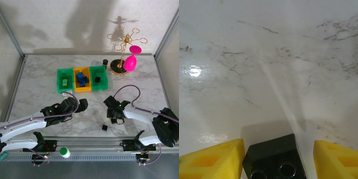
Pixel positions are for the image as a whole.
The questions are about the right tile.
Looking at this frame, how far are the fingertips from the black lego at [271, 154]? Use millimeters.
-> 14 mm
